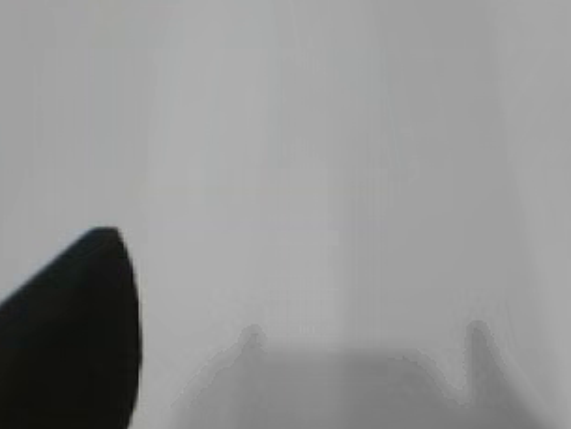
Estimate the distance between the camera and point (96, 266). Give it in m. A rough figure will do.
=> It's roughly 0.11 m from the lens.
Estimate the distance between the camera and point (199, 214). Give it in m. A rough figure will do.
=> It's roughly 0.33 m from the lens.
Estimate the distance between the camera and point (440, 178). Give it in m. A rough figure will do.
=> It's roughly 0.32 m from the lens.
Estimate the distance between the camera and point (272, 422). Give it in m. A rough figure will do.
=> It's roughly 0.29 m from the lens.
Estimate the distance between the camera and point (377, 330). Give it in m. A rough figure will do.
=> It's roughly 0.30 m from the lens.
Estimate the distance between the camera and point (512, 17). Give it in m. A rough figure will do.
=> It's roughly 0.35 m from the lens.
How far does point (287, 72) lie from the point of view of this shot, in m? A rough figure will do.
=> Roughly 0.35 m.
